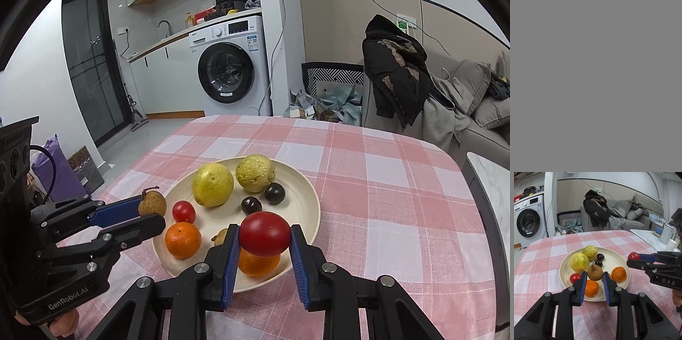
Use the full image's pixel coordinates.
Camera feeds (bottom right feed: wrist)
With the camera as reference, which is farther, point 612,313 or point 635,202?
point 635,202

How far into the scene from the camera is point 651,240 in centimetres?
68.9

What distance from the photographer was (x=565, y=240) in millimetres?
374

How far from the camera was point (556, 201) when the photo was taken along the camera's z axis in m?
1.09

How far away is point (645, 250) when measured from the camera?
1.171 ft

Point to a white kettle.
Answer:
[666,234]

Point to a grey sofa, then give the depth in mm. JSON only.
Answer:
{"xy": [635, 221], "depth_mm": 1400}

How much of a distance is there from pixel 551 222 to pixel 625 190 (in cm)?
192.4

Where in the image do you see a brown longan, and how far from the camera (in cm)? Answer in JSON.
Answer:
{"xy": [595, 273], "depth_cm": 11.5}

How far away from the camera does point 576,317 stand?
0.13 meters

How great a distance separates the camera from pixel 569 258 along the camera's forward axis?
0.789 feet

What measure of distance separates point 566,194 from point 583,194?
372mm

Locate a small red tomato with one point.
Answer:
(574, 278)

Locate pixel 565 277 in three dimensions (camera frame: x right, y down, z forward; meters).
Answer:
(-0.088, 0.058, 0.195)

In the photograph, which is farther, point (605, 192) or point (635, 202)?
point (605, 192)

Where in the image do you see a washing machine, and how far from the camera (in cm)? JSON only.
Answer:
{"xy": [530, 219], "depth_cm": 91.0}

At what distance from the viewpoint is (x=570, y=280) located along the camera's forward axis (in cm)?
17.4

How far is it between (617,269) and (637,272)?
0.10 metres

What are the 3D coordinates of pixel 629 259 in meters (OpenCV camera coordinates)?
(0.064, 0.008, 0.153)

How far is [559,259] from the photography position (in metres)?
0.26

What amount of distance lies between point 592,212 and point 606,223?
0.842ft

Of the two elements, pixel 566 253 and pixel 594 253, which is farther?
pixel 566 253

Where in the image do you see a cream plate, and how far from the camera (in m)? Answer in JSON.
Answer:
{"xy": [614, 258], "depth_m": 0.271}
